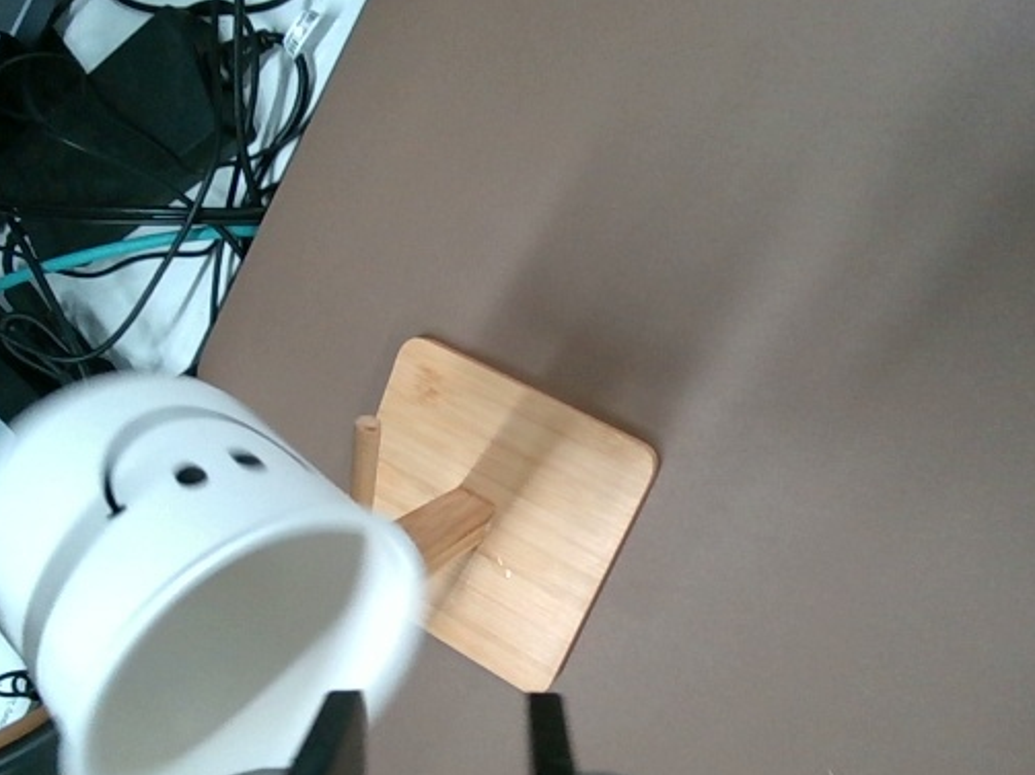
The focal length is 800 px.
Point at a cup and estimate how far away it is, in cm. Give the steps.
Position in the image: (184, 586)
Opposite edges: (23, 658), (339, 490)
Size in pixels = sqrt((339 - 23)^2 + (658 - 490)^2) = 358 px
Physical size: about 7.5 cm
Distance from the camera = focal length * physical size / size in pixels = 800 * 7.5 / 358 = 16.8 cm
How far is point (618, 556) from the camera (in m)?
0.436
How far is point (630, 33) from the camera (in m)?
0.393
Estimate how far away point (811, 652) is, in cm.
40.4
